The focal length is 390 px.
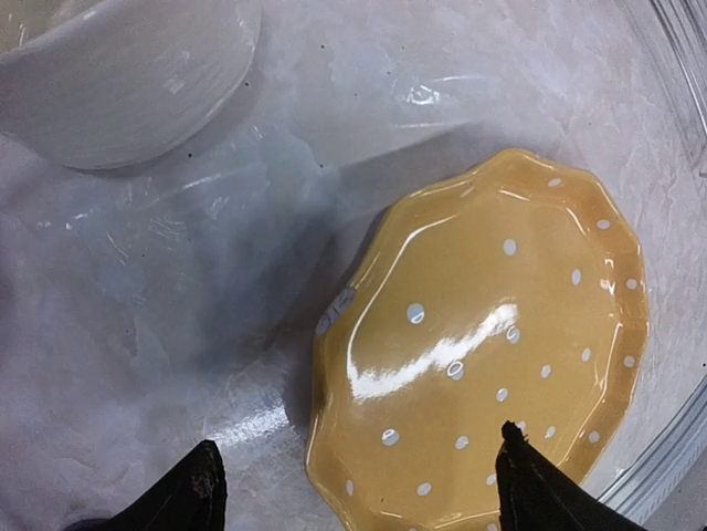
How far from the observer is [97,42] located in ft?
0.34

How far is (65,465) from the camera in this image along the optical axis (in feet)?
0.38

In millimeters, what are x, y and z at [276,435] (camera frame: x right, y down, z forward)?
(-31, 67, 143)

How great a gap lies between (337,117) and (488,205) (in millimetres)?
68

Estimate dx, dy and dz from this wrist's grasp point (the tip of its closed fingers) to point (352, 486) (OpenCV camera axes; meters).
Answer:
(-0.002, 0.038, 0.046)

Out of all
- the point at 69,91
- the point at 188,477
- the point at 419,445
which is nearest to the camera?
the point at 188,477

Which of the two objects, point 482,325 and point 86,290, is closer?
point 86,290

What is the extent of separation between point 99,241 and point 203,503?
0.305ft

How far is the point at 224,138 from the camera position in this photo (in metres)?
0.13

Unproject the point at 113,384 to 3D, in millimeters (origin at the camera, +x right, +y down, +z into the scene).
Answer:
(-90, 44, 122)

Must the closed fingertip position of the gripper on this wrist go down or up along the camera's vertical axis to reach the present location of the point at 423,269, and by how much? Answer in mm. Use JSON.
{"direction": "up", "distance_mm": 49}

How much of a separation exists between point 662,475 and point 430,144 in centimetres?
39.1

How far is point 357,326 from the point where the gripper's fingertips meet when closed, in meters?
0.05

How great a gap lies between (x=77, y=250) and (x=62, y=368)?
0.151ft

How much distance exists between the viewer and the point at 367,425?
14.3cm

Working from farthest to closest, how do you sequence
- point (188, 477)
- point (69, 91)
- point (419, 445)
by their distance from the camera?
point (419, 445)
point (69, 91)
point (188, 477)

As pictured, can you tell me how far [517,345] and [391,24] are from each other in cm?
14.9

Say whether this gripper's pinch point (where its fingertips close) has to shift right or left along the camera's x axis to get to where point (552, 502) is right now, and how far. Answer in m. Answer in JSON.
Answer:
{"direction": "right", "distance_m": 0.038}

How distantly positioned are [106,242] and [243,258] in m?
0.05

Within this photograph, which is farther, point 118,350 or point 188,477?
point 118,350

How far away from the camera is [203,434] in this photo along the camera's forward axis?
0.13 meters

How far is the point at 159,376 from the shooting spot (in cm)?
12.8

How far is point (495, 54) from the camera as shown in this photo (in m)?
0.16

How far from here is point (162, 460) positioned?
130mm

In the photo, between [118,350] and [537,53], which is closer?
[118,350]

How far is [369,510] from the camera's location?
0.15 meters

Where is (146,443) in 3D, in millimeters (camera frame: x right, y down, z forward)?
(-82, 69, 128)
